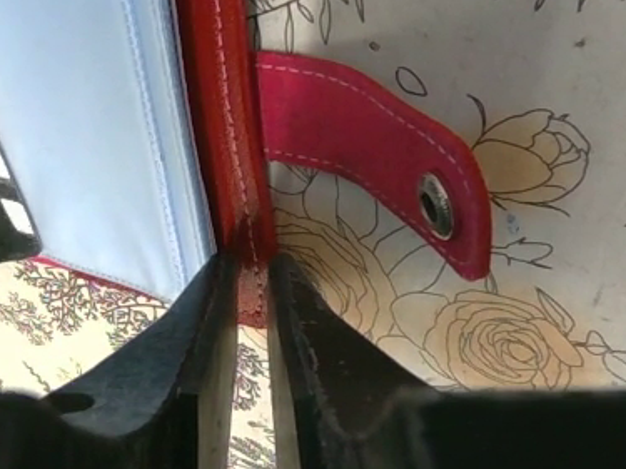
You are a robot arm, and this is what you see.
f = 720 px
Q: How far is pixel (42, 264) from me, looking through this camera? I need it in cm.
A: I'd say 19.1 centimetres.
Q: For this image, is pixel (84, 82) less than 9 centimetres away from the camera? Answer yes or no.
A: no
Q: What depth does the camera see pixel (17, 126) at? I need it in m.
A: Estimated at 0.153 metres.
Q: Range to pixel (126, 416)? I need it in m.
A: Around 0.069 metres.
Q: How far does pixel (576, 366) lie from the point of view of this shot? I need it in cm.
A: Roughly 13.4 centimetres from the viewpoint.
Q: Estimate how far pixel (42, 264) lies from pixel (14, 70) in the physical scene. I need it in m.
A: It's about 0.064 metres.
